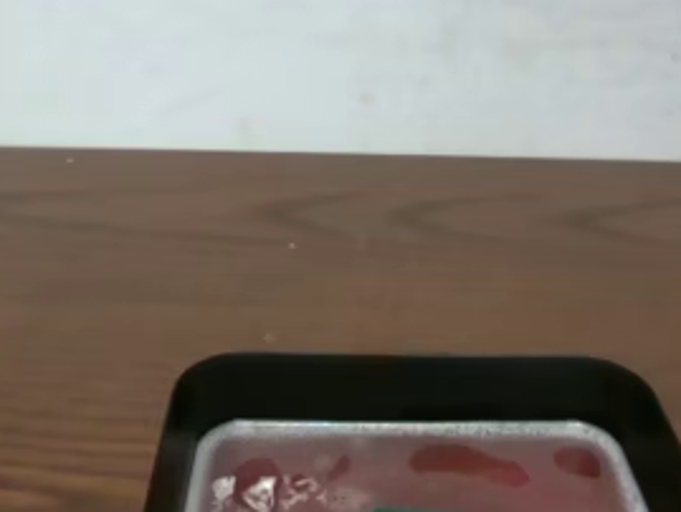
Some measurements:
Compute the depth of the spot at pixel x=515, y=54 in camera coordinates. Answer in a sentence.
Seen from the camera, the spot at pixel x=515, y=54 lies at a depth of 57.5 cm.
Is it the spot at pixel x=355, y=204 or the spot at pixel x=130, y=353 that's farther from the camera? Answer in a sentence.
Looking at the spot at pixel x=355, y=204 and the spot at pixel x=130, y=353, the one further back is the spot at pixel x=355, y=204.
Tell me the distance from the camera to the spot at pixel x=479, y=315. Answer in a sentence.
The spot at pixel x=479, y=315 has a depth from the camera of 43.3 cm.
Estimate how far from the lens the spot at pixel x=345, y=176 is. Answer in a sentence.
The depth of the spot at pixel x=345, y=176 is 57.7 cm.
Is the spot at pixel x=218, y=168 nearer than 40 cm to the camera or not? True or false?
False.
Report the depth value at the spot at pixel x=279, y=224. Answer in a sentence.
The range from the camera to the spot at pixel x=279, y=224 is 51.5 cm.
